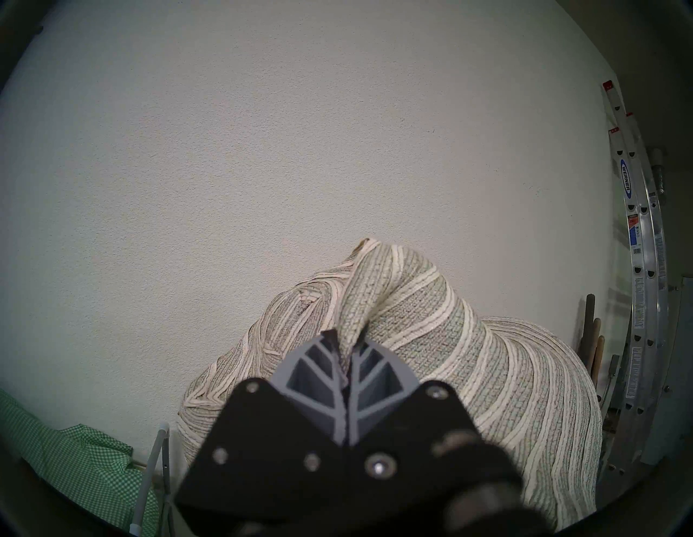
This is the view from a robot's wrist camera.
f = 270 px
Query: Which of the two, the surface at (x=473, y=285) or the surface at (x=365, y=79), is further from the camera?
Result: surface at (x=473, y=285)
